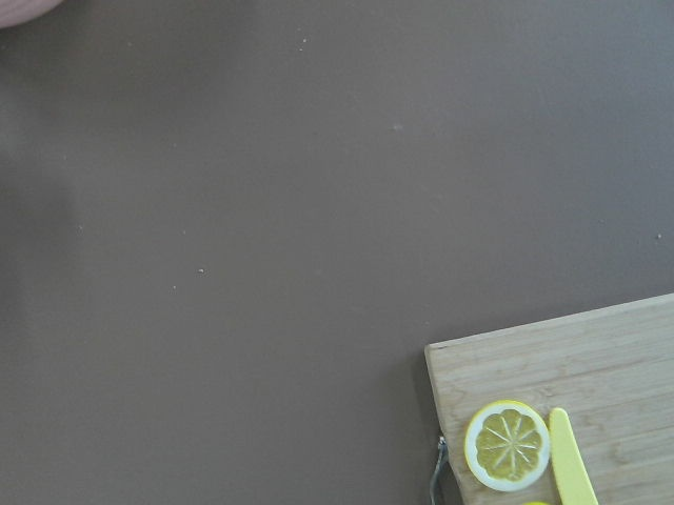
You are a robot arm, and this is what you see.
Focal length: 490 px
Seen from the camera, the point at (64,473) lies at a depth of 33.6 centimetres.
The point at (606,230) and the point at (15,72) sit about 44.4 centimetres from each other.
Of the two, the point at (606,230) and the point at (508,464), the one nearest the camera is the point at (508,464).
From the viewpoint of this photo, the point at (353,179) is 34.3 centimetres away.
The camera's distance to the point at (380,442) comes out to 32.5 centimetres.
